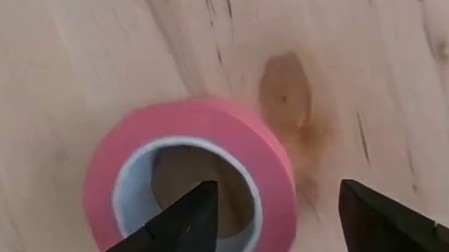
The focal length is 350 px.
The left/right gap between the gripper fingers and the pink tape seen at (273,193) measures 0.3 cm left.
In the gripper frame, the vertical correction needed to align with the pink tape seen at (273,193) is 0.4 cm up.
The estimated depth of the pink tape seen at (273,193) from the camera is 10.1 cm.
